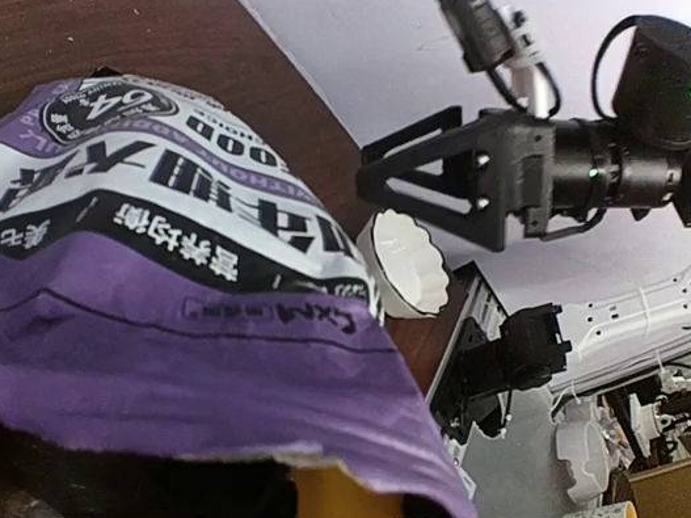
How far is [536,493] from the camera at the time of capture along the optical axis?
559mm

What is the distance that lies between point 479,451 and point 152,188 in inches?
20.65

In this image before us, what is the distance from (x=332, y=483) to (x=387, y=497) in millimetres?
10

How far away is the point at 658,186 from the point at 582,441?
1.926 ft

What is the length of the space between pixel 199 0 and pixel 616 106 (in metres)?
0.56

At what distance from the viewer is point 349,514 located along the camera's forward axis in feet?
0.22

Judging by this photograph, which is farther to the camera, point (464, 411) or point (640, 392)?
point (640, 392)

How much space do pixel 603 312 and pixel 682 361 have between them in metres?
0.33

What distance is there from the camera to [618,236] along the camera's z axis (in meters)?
0.60

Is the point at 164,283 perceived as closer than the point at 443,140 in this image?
Yes

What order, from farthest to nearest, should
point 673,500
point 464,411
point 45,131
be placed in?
point 673,500, point 464,411, point 45,131

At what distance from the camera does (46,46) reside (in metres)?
0.33

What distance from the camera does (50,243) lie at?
8.9 cm

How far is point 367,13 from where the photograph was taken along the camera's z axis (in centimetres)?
59.4

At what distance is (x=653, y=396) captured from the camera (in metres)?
1.09

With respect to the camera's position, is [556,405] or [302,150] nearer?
[302,150]

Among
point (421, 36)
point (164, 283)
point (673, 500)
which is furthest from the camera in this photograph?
point (673, 500)

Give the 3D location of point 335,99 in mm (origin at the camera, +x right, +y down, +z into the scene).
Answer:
(-17, -257, 679)

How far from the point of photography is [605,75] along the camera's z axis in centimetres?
49.1

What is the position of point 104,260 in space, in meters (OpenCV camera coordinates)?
(-0.054, 0.000, 0.089)

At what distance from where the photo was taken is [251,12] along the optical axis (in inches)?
24.61

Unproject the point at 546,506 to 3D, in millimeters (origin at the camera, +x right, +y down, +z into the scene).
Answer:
(312, 382, 562)

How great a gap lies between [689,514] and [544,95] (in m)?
3.09
